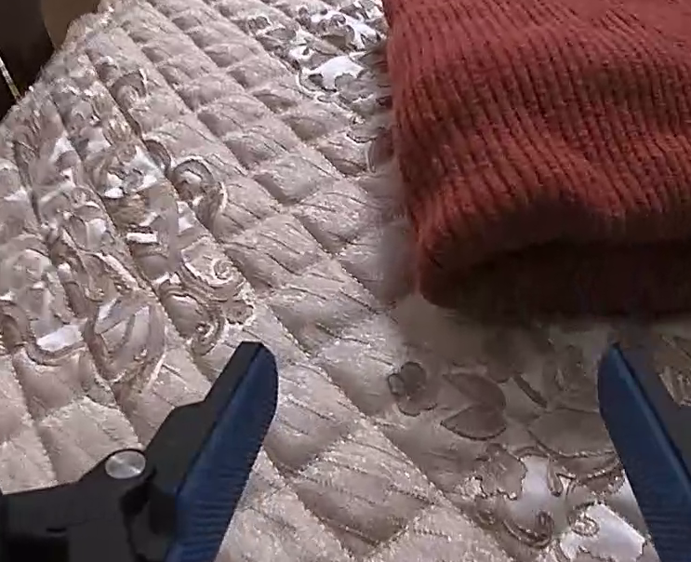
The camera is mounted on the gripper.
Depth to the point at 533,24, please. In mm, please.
Roughly 184 mm from the viewpoint.
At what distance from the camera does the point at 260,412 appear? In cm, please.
Roughly 11.3 cm from the viewpoint.
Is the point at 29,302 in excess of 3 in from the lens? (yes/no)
yes
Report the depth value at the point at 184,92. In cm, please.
Close to 27.4 cm.
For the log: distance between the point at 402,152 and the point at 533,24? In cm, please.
About 6.9 cm.
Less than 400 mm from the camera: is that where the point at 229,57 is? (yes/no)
yes
